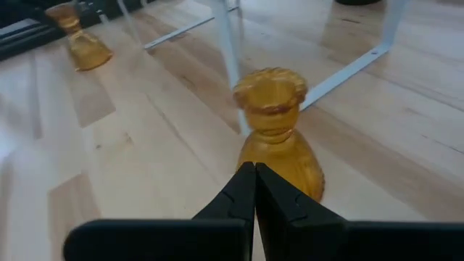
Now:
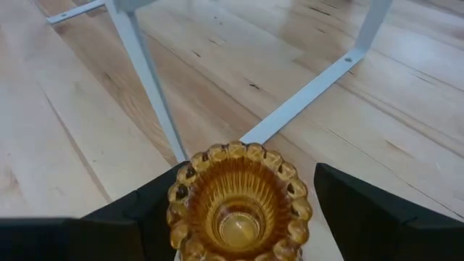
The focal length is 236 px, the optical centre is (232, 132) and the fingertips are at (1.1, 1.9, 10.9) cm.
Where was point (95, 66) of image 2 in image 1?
[176, 72]
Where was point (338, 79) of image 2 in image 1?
[365, 67]
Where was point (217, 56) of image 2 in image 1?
[264, 59]
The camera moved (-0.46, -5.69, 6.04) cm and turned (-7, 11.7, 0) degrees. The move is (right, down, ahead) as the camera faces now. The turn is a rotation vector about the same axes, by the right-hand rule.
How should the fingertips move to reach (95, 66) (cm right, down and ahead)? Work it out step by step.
Same point in image 1: (176, 72)
Lens distortion: small
Without the rotation = (176, 72) rotated by (7, -11.7, 0) degrees = (118, 34)
Disparity in y = 34 - 66 = -32 px
Pixels from centre = 34 - 132 = -98 px
Depth = (focal length × move down - pixels from centre × move ahead) / disparity = (236 × (-5.69) - (-98) × 6.04) / (-32) = (-1342.84 - (-591.92)) / (-32) = -750.92 / (-32) = 23.5 cm
Right of the camera ≈ -13.9 cm
Down from the camera ≈ -6.6 cm
From the fingertips = (right, down, depth) - fingertips = (-13.9, -6.6, 23.5) - (1.1, 1.9, 10.9) = (-15.0, -8.5, 12.6) cm
Between the fingers? no
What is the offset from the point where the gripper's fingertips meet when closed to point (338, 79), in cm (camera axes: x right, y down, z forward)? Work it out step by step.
Same point in image 1: (365, 67)
Lens distortion: small
Without the rotation = (365, 67) rotated by (7, -11.7, 0) degrees = (311, 42)
Disparity in y = 42 - 79 = -37 px
Pixels from centre = 42 - 132 = -90 px
Depth = (focal length × move down - pixels from centre × move ahead) / disparity = (236 × (-5.69) - (-90) × 6.04) / (-37) = (-1342.84 - (-543.6)) / (-37) = -799.24 / (-37) = 21.6 cm
Right of the camera = (x - centre x) × depth / focal length = (338 - 232) × 21.6 / 236 = 9.7 cm
Down from the camera = (y - centre y) × depth / focal length = (79 - 132) × 21.6 / 236 = -4.9 cm
From the fingertips = (right, down, depth) - fingertips = (9.7, -4.9, 21.6) - (1.1, 1.9, 10.9) = (8.6, -6.8, 10.7) cm
Between the fingers? no
